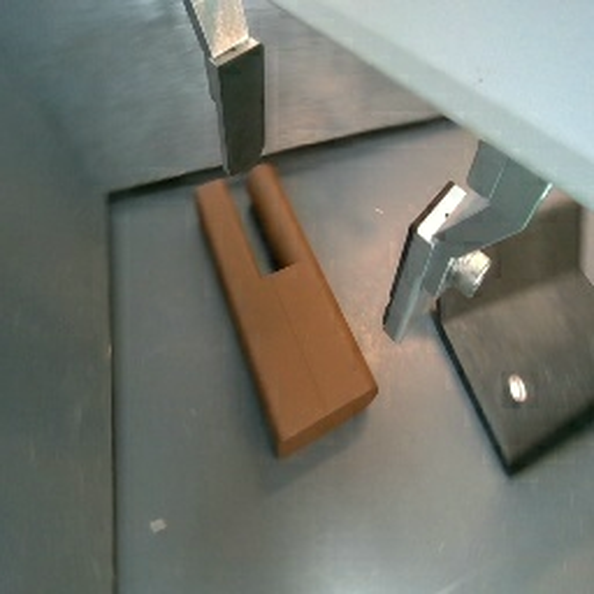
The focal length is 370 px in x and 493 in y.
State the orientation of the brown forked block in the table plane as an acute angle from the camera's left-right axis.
about 65°

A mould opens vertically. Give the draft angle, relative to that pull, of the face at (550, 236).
about 39°

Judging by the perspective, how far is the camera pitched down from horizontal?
about 55°

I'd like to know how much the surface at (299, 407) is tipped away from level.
about 1°

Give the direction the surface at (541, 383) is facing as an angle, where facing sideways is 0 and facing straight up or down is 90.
about 88°

